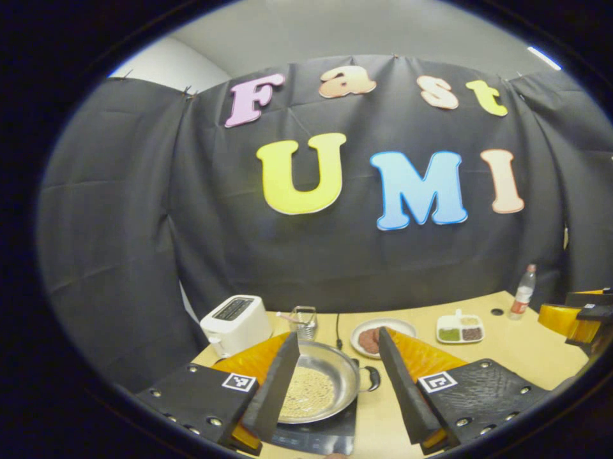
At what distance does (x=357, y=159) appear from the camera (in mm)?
688

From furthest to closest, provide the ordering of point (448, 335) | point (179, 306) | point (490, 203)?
1. point (179, 306)
2. point (490, 203)
3. point (448, 335)

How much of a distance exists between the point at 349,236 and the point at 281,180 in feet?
1.145

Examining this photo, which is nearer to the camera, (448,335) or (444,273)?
(448,335)

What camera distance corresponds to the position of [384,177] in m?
0.676

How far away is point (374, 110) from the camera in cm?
64.9

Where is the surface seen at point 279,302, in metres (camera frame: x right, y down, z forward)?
(-0.124, 0.348, 0.813)

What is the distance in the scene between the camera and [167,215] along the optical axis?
882mm

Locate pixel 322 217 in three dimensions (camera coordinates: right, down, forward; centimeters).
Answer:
(5.8, -5.1, 73.8)

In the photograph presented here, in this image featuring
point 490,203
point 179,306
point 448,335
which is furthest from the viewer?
point 179,306

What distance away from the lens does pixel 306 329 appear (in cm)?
59.8

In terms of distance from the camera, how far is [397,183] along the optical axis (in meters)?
0.670

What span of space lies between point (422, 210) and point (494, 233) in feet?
1.256

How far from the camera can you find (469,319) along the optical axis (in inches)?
18.96

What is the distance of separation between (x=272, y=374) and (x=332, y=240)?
67.1cm

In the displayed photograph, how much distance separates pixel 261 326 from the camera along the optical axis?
0.604 metres

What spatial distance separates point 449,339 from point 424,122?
2.990ft

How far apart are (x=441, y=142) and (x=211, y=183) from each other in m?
0.979

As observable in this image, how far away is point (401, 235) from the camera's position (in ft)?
2.249

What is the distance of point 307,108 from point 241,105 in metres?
0.340

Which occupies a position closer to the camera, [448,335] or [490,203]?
[448,335]

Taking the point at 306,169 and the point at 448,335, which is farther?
the point at 306,169

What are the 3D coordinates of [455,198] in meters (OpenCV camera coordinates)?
(0.568, -0.143, 0.627)
